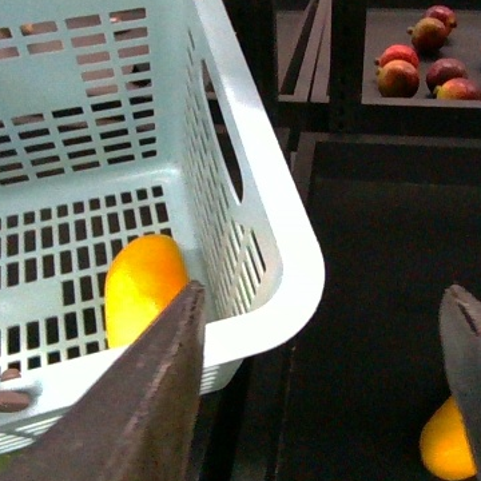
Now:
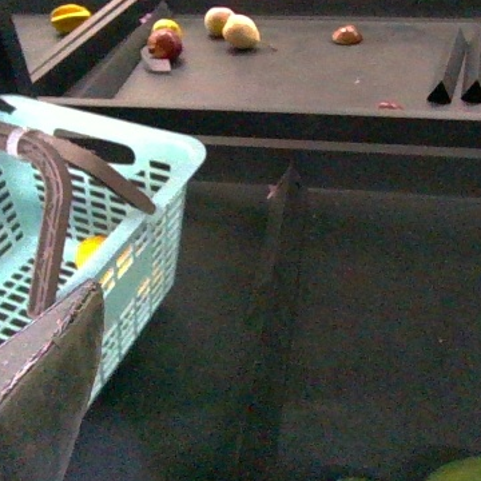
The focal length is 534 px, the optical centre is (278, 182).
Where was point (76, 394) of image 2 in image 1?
on the gripper
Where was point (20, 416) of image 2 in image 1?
on the gripper
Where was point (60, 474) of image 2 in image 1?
on the gripper
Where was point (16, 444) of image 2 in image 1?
on the gripper
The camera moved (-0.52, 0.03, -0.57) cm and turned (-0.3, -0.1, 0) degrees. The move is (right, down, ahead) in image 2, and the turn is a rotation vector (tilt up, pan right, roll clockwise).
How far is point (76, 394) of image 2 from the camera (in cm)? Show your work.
Match in image 1: it moves with the camera, so can't triangulate
Depth by eye ≈ 8.7 cm
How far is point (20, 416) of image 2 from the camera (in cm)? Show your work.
Match in image 1: it moves with the camera, so can't triangulate
Depth by eye ≈ 7.2 cm
